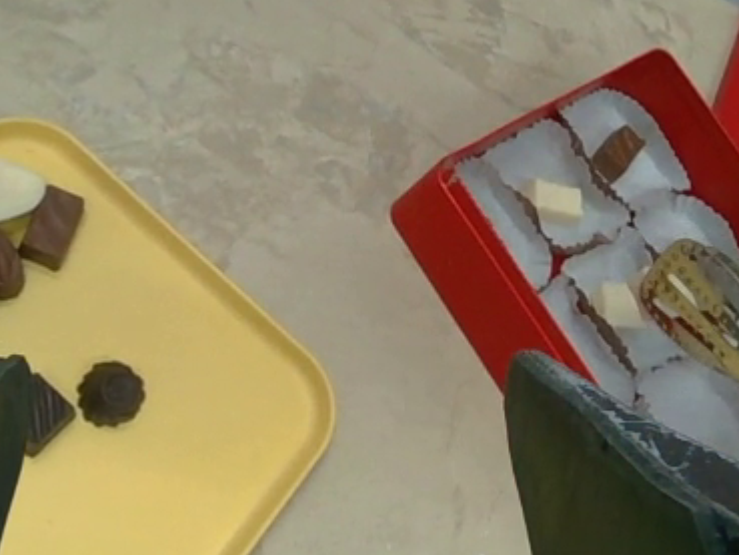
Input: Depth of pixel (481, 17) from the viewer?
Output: 56.6 centimeters
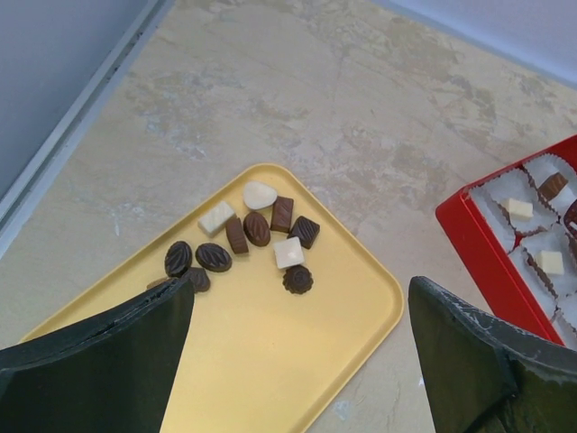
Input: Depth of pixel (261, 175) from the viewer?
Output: 42.4 centimeters
